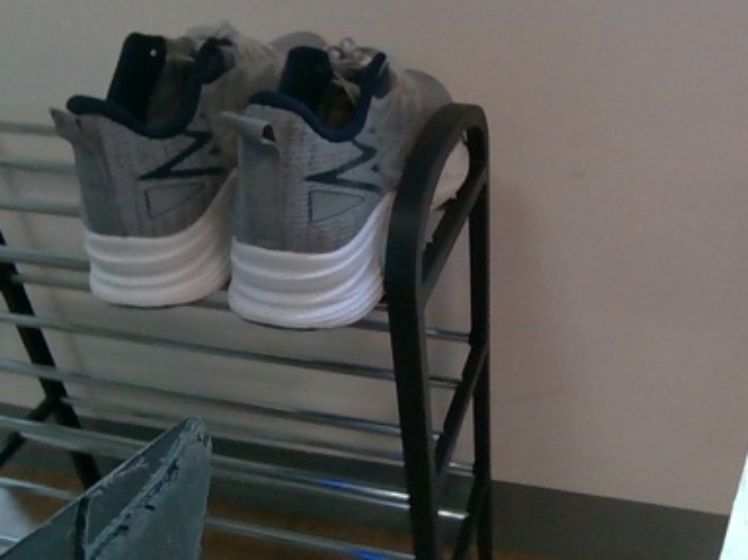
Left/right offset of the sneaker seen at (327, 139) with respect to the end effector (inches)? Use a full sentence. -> To be in line with the sneaker seen at (327, 139), the fingertips should slide 3.1 inches to the left.
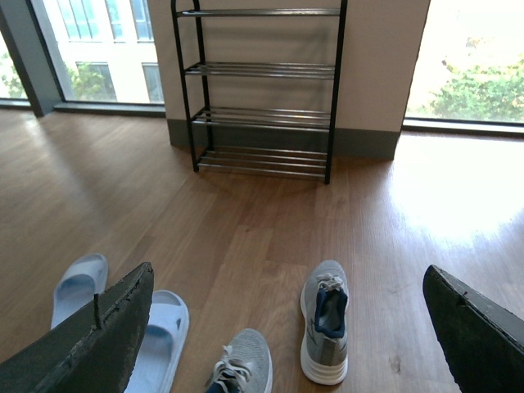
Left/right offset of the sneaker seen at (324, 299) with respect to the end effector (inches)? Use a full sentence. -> To be in line with the sneaker seen at (324, 299), the fingertips should slide 3.5 inches to the right.
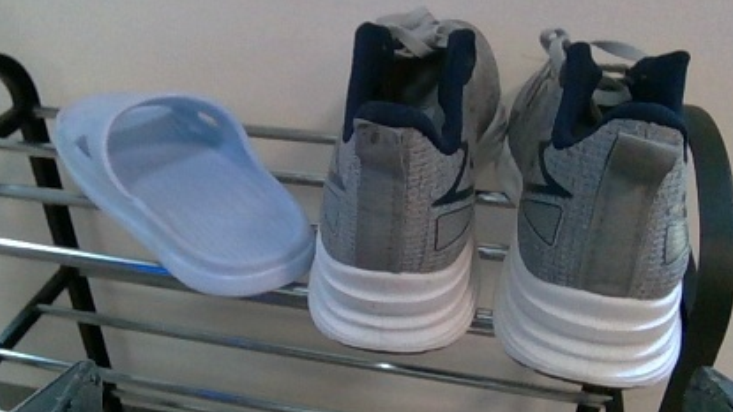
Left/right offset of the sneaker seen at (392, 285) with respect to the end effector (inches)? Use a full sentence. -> To be in line with the sneaker seen at (392, 285), the fingertips should slide 0.6 inches to the right.
